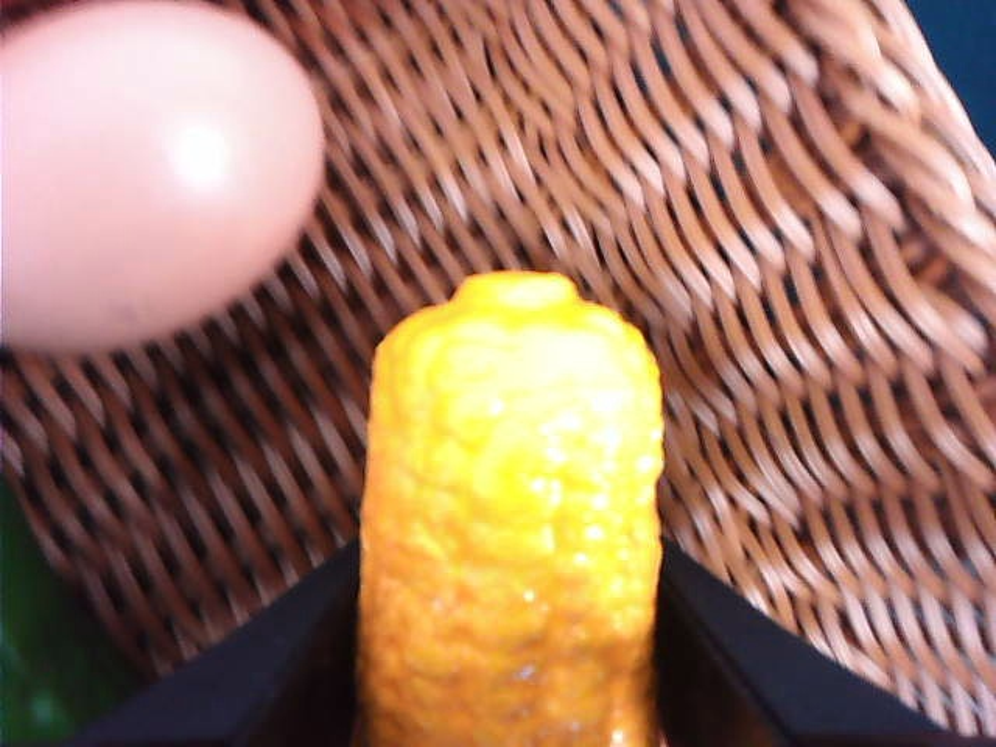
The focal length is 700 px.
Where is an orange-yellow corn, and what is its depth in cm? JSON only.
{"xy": [512, 512], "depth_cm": 7.9}
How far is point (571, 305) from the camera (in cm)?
8.9
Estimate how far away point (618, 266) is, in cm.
13.4
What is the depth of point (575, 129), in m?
0.132
